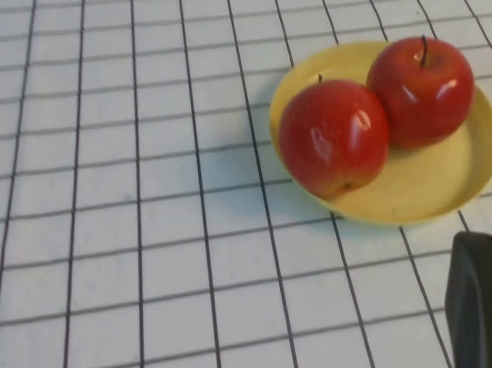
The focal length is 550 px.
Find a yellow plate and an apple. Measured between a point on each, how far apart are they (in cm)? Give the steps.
Yellow plate: at (425, 184), depth ≈ 42.5 cm
Apple: at (421, 79), depth ≈ 38.9 cm
Gap in the image plane ≈ 7.7 cm
Depth gap = 42.5 - 38.9 = 3.6 cm
Total distance = sqrt(gap in the image plane^2 + depth gap^2) = sqrt(7.7^2 + 3.6^2) = 8.5 cm
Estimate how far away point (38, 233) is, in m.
0.407
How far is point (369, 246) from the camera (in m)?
0.399
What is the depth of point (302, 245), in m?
0.399
